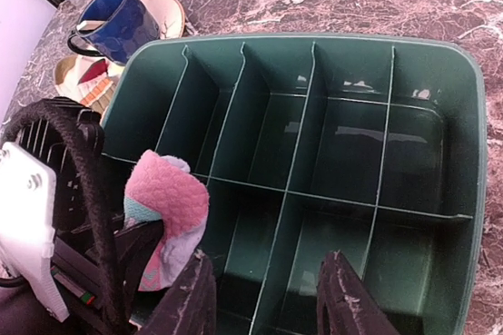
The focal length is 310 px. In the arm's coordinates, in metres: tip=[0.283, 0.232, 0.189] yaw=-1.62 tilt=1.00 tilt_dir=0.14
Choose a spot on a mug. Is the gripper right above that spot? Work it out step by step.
Mug: at (120, 24)
Going straight down, the gripper lands at: (330, 272)
Gap right in the image: about -0.215 m
Gap up in the image: about 0.266 m
Image right, in the arm's axes = (cos(yaw), sin(yaw)) = (cos(-1.62), sin(-1.62)) = (-0.049, -0.999)
Image up, in the arm's axes = (-sin(yaw), cos(yaw)) = (0.999, -0.049)
Move = gap right * image right + gap up * image up = -0.215 * (-0.049, -0.999) + 0.266 * (0.999, -0.049) = (0.276, 0.202) m
New position = tip + move = (0.283, 0.232) + (0.276, 0.202) = (0.559, 0.434) m
Distance to move = sqrt(0.276^2 + 0.202^2) = 0.342 m
Lined up (within 0.02 m)? 0.342 >= 0.02, so no
